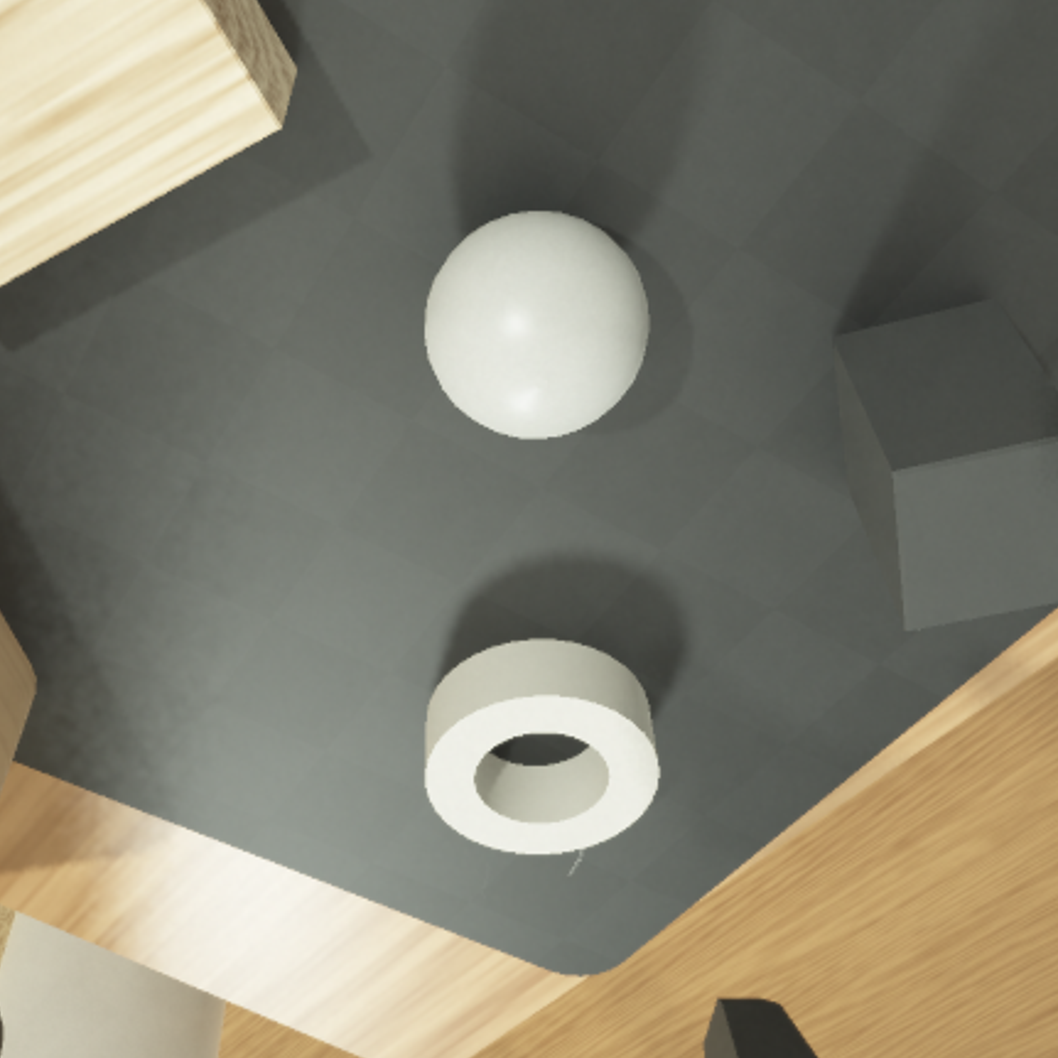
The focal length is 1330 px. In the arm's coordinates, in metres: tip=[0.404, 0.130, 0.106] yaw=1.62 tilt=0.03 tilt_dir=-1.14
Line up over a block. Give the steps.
Block: at (6, 138)
Where the gripper would land: (406, 180)
Error right in the picture ≈ -0.063 m
Error up in the picture ≈ 0.016 m
Picture right, in the arm's axes = (cos(yaw), sin(yaw)) = (cos(1.62), sin(1.62)) = (-0.049, 0.999)
Picture up, in the arm's axes = (-sin(yaw), cos(yaw)) = (-0.999, -0.049)
Move = error right × picture right + error up × picture up = -0.063 × (-0.049, 0.999) + 0.016 × (-0.999, -0.049) = (-0.013, -0.064) m
Target = tip + move = (0.404, 0.130) + (-0.013, -0.064) = (0.391, 0.066) m
Length of the move = √((-0.013)² + (-0.064)²) = 0.065 m
Lined up before the move (within 0.02 m)? 0.065 ≥ 0.02, so no
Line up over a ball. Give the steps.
Ball: at (536, 325)
Where the gripper would land: (406, 180)
Error right in the picture ≈ 0.023 m
Error up in the picture ≈ -0.008 m
Picture right, in the arm's axes = (cos(yaw), sin(yaw)) = (cos(1.62), sin(1.62)) = (-0.049, 0.999)
Picture up, in the arm's axes = (-sin(yaw), cos(yaw)) = (-0.999, -0.049)
Move = error right × picture right + error up × picture up = 0.023 × (-0.049, 0.999) + (-0.008) × (-0.999, -0.049) = (0.007, 0.023) m
Target = tip + move = (0.404, 0.130) + (0.007, 0.023) = (0.411, 0.153) m
Length of the move = √(0.007² + 0.023²) = 0.024 m
Lined up before the move (within 0.02 m)? 0.024 ≥ 0.02, so no
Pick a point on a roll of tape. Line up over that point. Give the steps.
Roll of tape: at (529, 703)
Where the gripper would land: (406, 180)
Error right in the picture ≈ 0.032 m
Error up in the picture ≈ -0.113 m
Picture right, in the arm's axes = (cos(yaw), sin(yaw)) = (cos(1.62), sin(1.62)) = (-0.049, 0.999)
Picture up, in the arm's axes = (-sin(yaw), cos(yaw)) = (-0.999, -0.049)
Move = error right × picture right + error up × picture up = 0.032 × (-0.049, 0.999) + (-0.113) × (-0.999, -0.049) = (0.111, 0.038) m
Target = tip + move = (0.404, 0.130) + (0.111, 0.038) = (0.515, 0.168) m
Length of the move = √(0.111² + 0.038²) = 0.117 m
Lined up before the move (within 0.02 m)? 0.117 ≥ 0.02, so no
